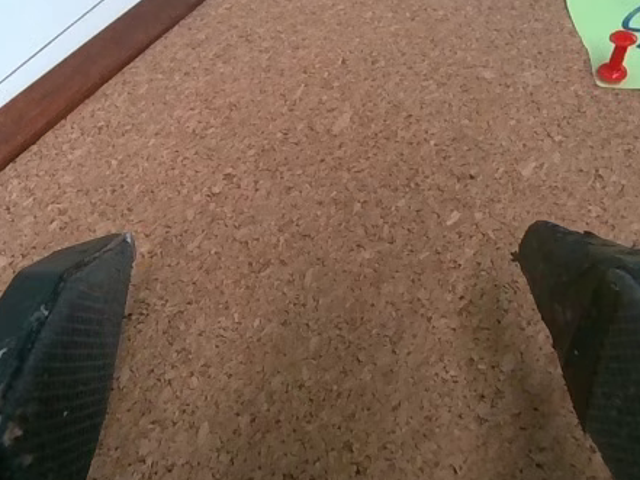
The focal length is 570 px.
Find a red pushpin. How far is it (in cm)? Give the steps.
Position in the image: (611, 73)
Edge pixels: (608, 81), (628, 30)
Apparent size = sqrt((628 - 608)**2 + (81 - 30)**2) = 55 px
Real size ~ 1.4 cm
Depth = focal length * real size / apparent size = 570 * 1.4 / 55 = 14.5 cm
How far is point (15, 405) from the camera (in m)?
0.061
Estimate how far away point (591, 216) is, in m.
0.132
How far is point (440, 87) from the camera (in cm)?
16.1
